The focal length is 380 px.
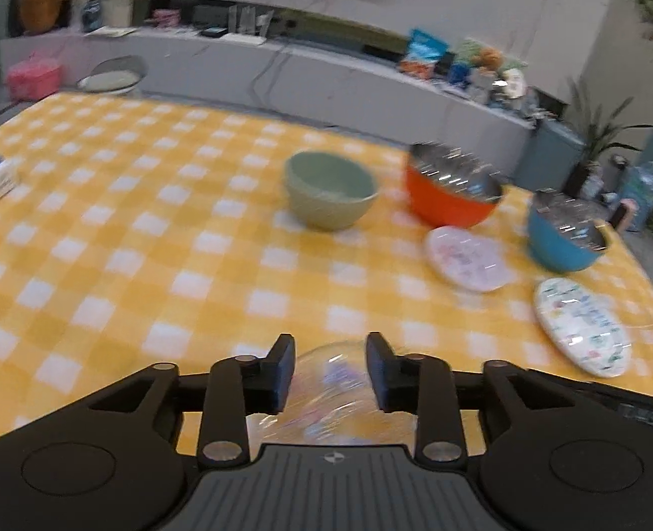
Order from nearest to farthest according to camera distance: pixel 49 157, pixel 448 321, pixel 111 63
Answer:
pixel 448 321 < pixel 49 157 < pixel 111 63

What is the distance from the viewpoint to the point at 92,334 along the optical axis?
0.216 meters

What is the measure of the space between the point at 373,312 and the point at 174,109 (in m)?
0.438

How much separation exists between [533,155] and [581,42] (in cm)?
77.2

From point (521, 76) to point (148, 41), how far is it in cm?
179.9

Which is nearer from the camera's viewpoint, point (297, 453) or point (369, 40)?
point (297, 453)

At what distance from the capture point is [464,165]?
0.427 metres

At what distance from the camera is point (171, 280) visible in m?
0.269

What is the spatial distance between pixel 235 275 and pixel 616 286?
0.518 m

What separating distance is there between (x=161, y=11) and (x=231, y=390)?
2.073 meters

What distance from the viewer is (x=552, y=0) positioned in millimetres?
1240

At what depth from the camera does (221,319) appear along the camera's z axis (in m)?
0.256

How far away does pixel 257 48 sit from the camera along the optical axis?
1372 mm

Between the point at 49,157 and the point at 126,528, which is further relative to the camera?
the point at 49,157

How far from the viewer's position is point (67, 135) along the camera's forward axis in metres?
0.392

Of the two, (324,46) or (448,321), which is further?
(324,46)

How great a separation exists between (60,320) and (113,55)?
1.751 meters

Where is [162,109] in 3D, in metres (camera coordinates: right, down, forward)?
(-0.251, -0.235, 0.496)

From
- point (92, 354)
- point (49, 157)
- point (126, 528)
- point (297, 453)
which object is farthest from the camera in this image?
point (49, 157)

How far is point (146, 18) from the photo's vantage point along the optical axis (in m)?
1.478

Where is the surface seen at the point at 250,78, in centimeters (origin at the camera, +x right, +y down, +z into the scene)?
(-33.4, -80.8, 146.1)

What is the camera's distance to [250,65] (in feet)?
4.675

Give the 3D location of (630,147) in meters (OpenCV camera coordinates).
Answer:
(1.457, -0.549, 1.288)
